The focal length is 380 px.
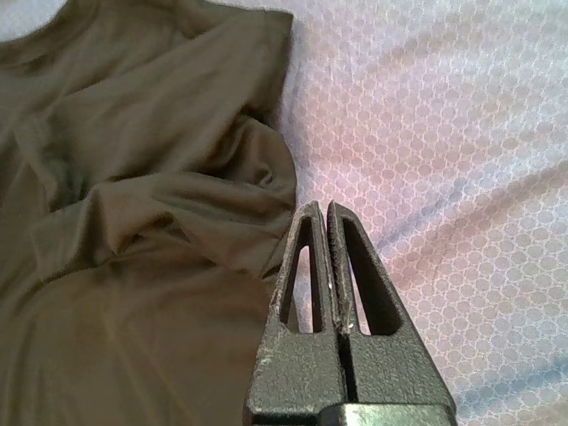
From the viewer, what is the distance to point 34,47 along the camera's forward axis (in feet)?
1.036

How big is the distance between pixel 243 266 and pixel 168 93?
126 millimetres

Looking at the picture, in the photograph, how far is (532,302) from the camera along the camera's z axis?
188mm

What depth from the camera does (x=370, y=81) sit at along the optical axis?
0.219 meters

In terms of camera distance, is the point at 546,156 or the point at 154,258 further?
the point at 154,258

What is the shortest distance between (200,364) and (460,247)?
0.175 m

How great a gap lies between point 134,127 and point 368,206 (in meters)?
0.169

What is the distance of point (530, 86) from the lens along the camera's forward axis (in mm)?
189

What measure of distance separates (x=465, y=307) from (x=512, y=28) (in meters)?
0.148

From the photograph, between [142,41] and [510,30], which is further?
[142,41]

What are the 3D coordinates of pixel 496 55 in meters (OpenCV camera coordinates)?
(0.111, -0.082, 0.195)

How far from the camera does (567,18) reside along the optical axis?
0.183 meters

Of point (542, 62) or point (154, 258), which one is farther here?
point (154, 258)

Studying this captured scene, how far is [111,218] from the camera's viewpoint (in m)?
0.248

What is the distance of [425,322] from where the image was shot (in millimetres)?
207

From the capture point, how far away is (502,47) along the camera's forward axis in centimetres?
19.4

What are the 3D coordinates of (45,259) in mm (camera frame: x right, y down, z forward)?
(-158, 31, 254)
